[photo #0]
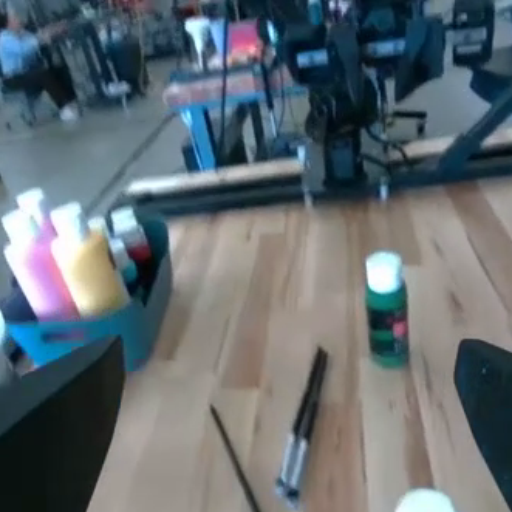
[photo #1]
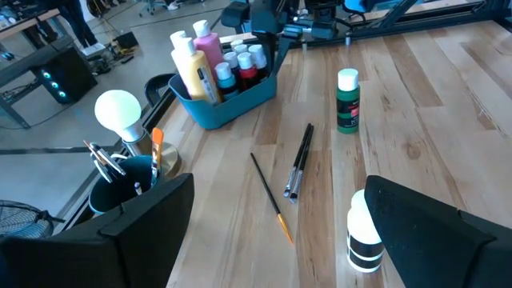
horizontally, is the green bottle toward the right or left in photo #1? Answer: right
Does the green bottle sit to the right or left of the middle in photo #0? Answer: right
